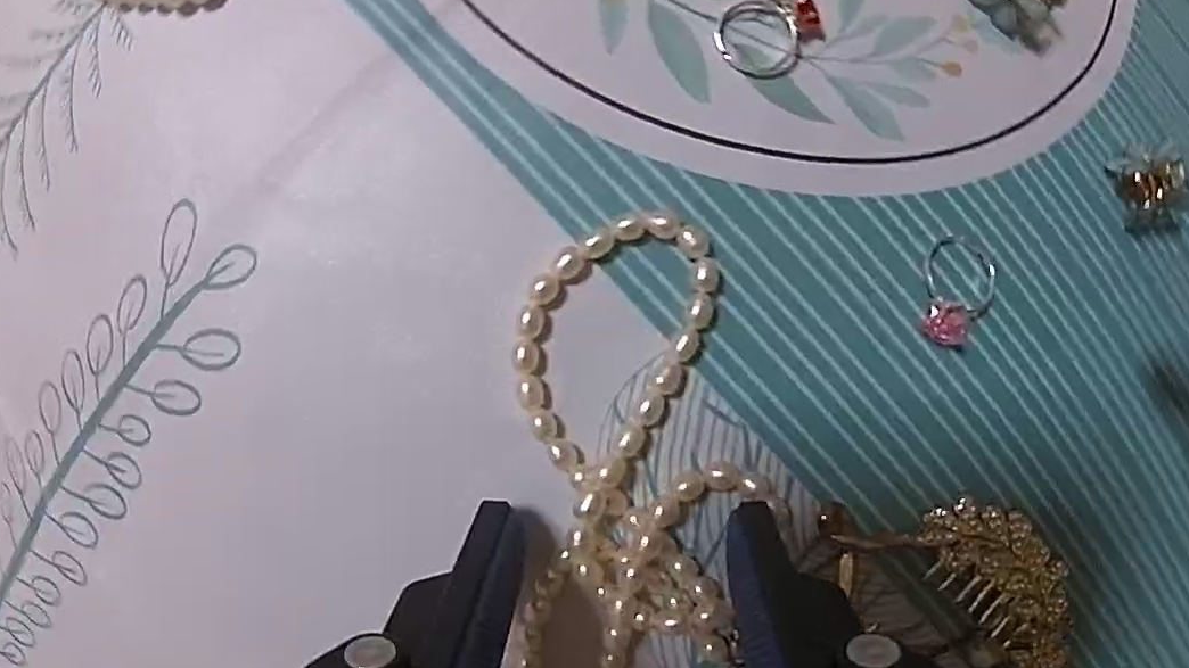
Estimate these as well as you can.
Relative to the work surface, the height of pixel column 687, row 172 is 0 mm.
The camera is 130 mm above the work surface.
